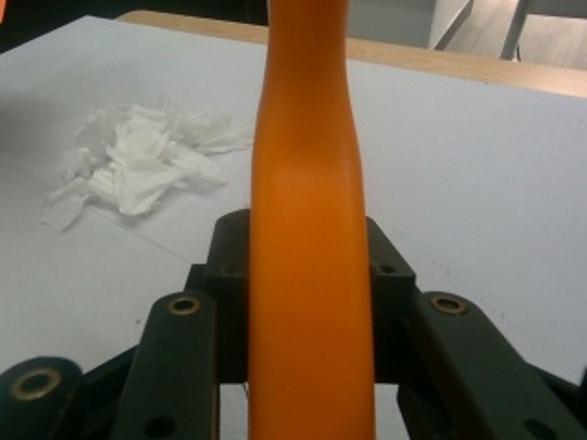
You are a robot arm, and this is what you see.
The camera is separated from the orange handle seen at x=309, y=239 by 0.08m.
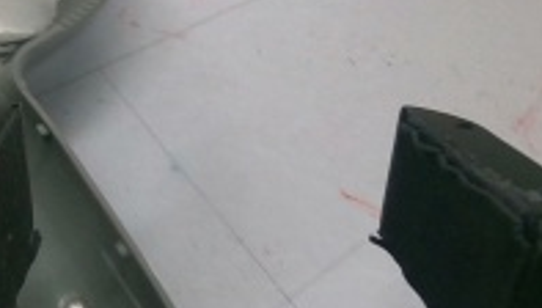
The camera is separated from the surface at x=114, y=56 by 0.19m.
